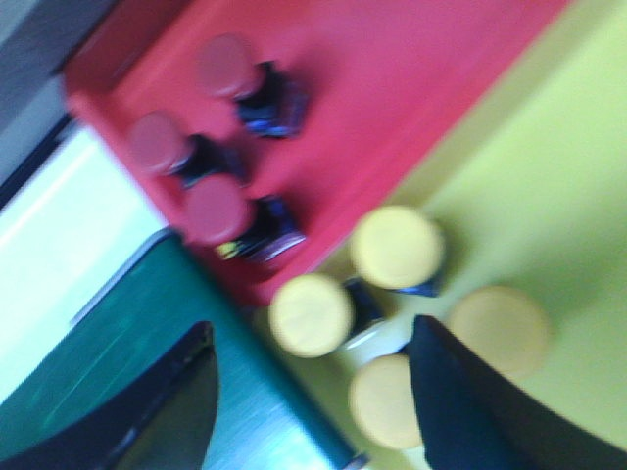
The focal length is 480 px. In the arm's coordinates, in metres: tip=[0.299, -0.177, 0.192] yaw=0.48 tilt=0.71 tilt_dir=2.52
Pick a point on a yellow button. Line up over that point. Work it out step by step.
Yellow button: pixel (379, 394)
Spot straight below the gripper: (434, 352)
Gap right in the image ≈ -0.013 m
Gap up in the image ≈ -0.017 m
Image right, in the arm's axes = (cos(yaw), sin(yaw)) = (cos(0.48), sin(0.48)) = (0.887, 0.462)
Image up, in the arm's axes = (-sin(yaw), cos(yaw)) = (-0.462, 0.887)
Move = gap right · image right + gap up · image up = -0.013 · (0.887, 0.462) + (-0.017) · (-0.462, 0.887) = (-0.004, -0.021) m
Goal = tip + move = (0.299, -0.177) + (-0.004, -0.021) = (0.295, -0.198) m
Length of the move = √((-0.004)² + (-0.021)²) = 0.021 m
Lined up to begin with (within 0.02 m)? 0.021 ≥ 0.02, so no
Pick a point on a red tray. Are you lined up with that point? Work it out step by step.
Red tray: pixel (393, 70)
Spot straight below the gripper: (434, 352)
Gap right in the image ≈ -0.010 m
Gap up in the image ≈ 0.175 m
Image right, in the arm's axes = (cos(yaw), sin(yaw)) = (cos(0.48), sin(0.48)) = (0.887, 0.462)
Image up, in the arm's axes = (-sin(yaw), cos(yaw)) = (-0.462, 0.887)
Move = gap right · image right + gap up · image up = -0.010 · (0.887, 0.462) + 0.175 · (-0.462, 0.887) = (-0.090, 0.151) m
Goal = tip + move = (0.299, -0.177) + (-0.090, 0.151) = (0.209, -0.026) m
Length of the move = √((-0.090)² + 0.151²) = 0.176 m
Lined up (within 0.02 m)? 0.176 ≥ 0.02, so no
